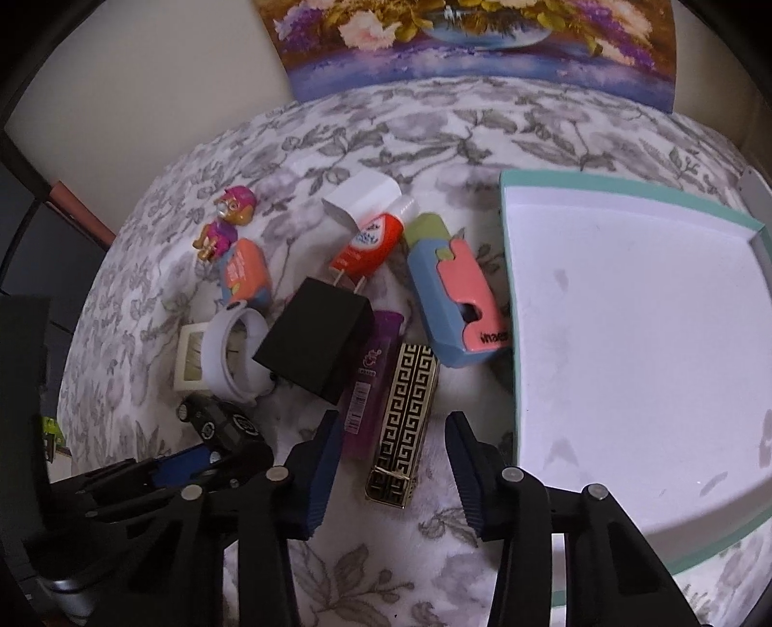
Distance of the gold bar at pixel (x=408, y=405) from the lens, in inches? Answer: Close to 5.3 in.
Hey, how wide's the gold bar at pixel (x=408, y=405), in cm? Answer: I'd say 2.0 cm.
